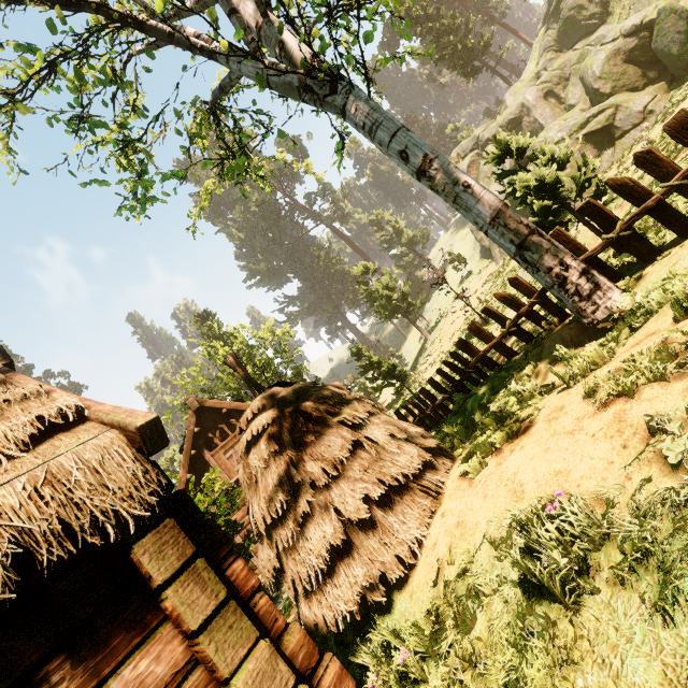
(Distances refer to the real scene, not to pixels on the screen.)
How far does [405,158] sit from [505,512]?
5.32 metres

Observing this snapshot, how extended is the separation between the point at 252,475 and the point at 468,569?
3.06 meters

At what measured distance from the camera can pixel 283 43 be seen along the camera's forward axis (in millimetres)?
6191

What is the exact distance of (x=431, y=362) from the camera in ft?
102

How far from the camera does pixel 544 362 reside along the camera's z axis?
20.6ft

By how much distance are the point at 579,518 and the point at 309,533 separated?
3098 mm

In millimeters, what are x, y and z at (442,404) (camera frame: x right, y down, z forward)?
(2897, 1789, 10133)

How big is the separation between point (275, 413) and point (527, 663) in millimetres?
3818

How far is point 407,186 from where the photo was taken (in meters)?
77.3

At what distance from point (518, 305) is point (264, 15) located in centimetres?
722

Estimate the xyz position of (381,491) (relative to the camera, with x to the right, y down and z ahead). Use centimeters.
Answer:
(46, 182, 423)

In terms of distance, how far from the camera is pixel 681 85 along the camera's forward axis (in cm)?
1697

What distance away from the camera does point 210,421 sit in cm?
1659

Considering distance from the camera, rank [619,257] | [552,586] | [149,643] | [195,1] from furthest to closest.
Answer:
[195,1] → [619,257] → [149,643] → [552,586]

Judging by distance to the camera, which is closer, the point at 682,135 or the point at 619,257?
the point at 682,135

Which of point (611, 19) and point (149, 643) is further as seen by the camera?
point (611, 19)

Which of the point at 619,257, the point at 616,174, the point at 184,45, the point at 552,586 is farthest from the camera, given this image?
the point at 616,174

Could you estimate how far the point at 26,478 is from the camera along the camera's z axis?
7.52ft

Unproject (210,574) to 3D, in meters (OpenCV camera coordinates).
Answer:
(-0.97, 1.68, 2.50)

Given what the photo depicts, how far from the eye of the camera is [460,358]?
28.7 feet

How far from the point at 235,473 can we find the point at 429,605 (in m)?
14.5

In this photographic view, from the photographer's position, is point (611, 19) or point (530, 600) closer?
point (530, 600)

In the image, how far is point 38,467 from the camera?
7.88 feet
